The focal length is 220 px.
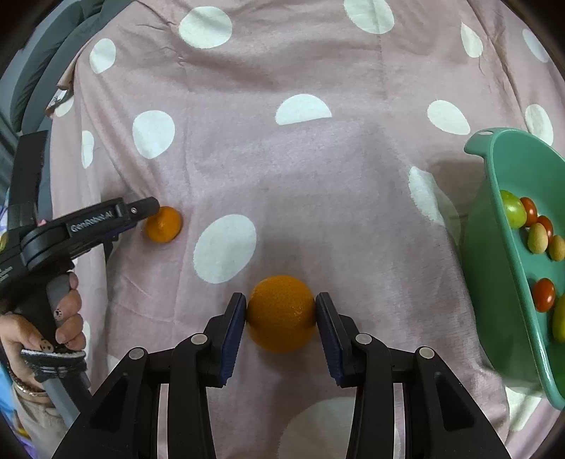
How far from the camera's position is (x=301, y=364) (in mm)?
124

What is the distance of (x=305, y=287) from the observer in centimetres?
11.8

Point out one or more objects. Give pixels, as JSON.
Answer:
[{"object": "green bowl", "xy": [494, 282]}]

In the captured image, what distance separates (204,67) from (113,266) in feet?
0.865

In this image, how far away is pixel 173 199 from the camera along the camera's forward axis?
23.8cm

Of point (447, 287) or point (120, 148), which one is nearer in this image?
point (447, 287)

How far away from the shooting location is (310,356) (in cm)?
12.5

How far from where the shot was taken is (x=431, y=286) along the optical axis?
104 mm

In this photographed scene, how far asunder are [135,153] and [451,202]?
36.1 centimetres

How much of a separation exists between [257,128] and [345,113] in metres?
0.109

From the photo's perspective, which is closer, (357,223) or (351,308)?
(351,308)

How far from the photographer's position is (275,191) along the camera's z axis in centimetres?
20.7

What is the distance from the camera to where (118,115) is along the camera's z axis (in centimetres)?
20.2

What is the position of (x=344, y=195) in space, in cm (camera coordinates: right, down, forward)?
(5.2, -3.9, 17.3)

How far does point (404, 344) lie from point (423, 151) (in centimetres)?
18.9

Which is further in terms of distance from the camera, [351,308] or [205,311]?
[205,311]

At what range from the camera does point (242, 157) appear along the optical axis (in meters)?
0.220

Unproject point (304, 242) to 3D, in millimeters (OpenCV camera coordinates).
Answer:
(18, 0, 173)
